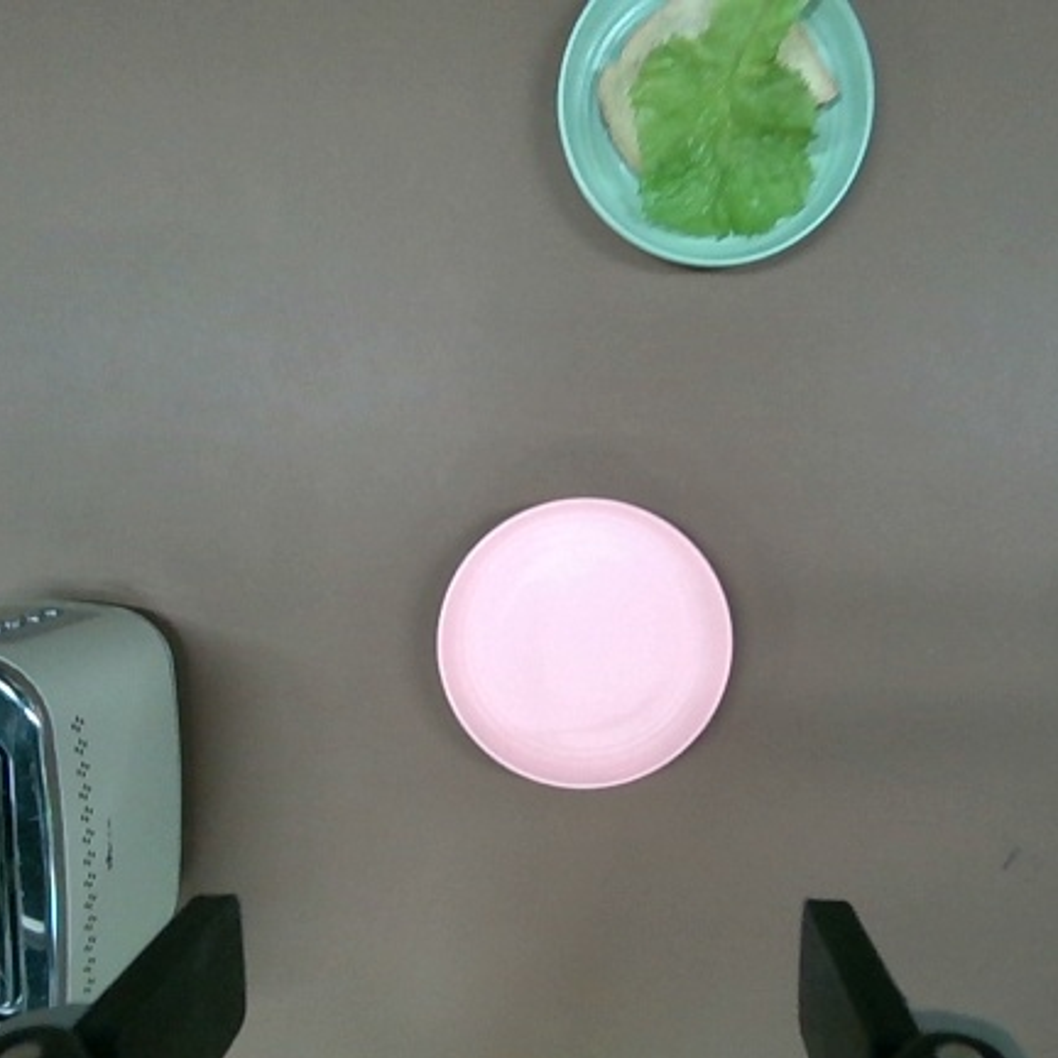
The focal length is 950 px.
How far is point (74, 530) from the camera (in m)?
0.65
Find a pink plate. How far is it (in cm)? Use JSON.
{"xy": [586, 618], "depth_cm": 66.0}
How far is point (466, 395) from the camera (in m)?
0.64
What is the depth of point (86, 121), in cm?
61.5
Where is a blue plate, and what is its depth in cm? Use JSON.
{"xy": [608, 170], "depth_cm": 61.2}
